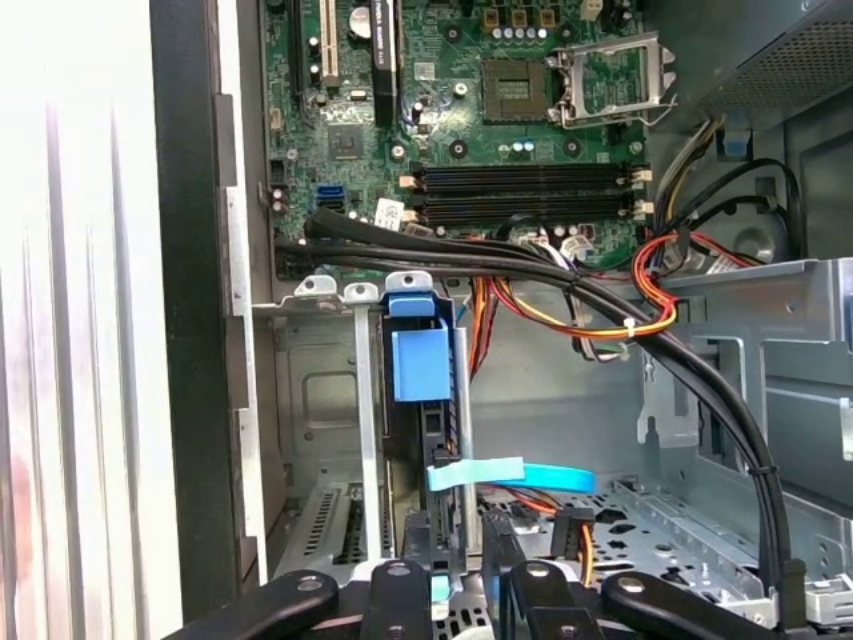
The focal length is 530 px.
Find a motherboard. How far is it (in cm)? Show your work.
Pixel: (424, 116)
Opposite edges: (268, 134), (643, 134)
Apparent size = 643 - 268 = 375 px
True size ≈ 24.3 cm
Distance from the camera = focal length · true size / apparent size = 530 · 24.3 / 375 = 34.3 cm
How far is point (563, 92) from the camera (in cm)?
34.3
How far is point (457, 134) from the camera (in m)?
0.338
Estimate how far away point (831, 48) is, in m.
0.253
